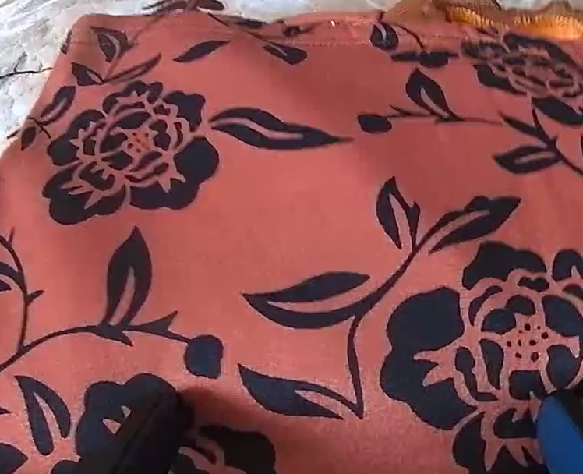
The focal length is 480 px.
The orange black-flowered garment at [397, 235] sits 12.9 centimeters from the camera.
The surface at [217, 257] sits 13.5 centimeters from the camera.
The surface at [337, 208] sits 13.7 centimeters from the camera.
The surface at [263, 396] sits 11.4 centimeters from the camera.
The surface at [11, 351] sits 12.5 centimeters from the camera.
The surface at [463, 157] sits 14.4 centimeters from the camera.
